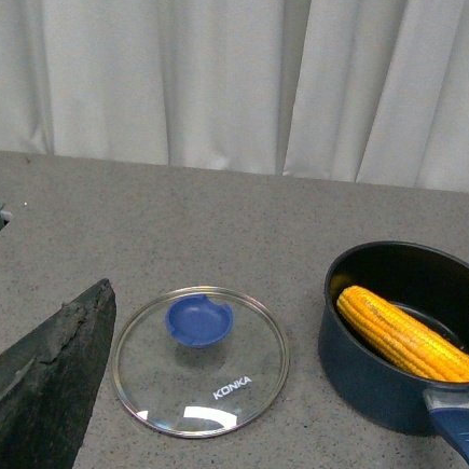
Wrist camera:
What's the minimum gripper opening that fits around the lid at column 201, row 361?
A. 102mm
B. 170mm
B. 170mm
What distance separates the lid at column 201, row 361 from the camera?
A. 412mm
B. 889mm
A. 412mm
